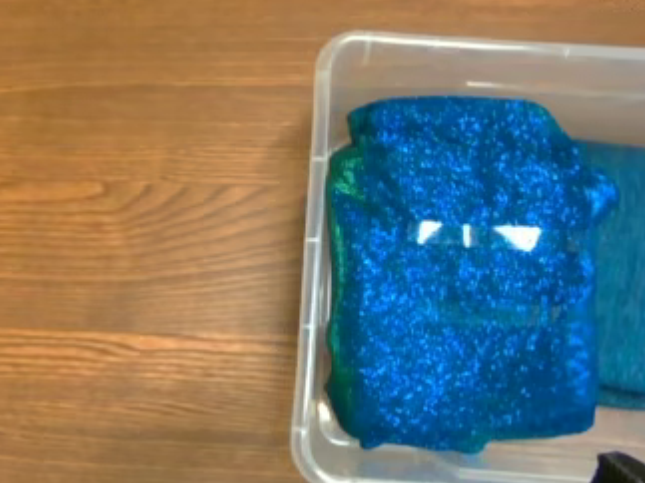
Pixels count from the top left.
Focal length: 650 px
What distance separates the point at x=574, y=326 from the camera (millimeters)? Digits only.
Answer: 394
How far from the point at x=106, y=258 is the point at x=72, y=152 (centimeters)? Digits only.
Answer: 9.8
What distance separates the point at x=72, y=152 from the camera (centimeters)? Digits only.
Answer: 53.0
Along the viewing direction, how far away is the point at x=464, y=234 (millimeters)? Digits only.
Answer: 391
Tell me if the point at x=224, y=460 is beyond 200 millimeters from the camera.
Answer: Yes
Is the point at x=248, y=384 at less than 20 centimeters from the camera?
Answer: No
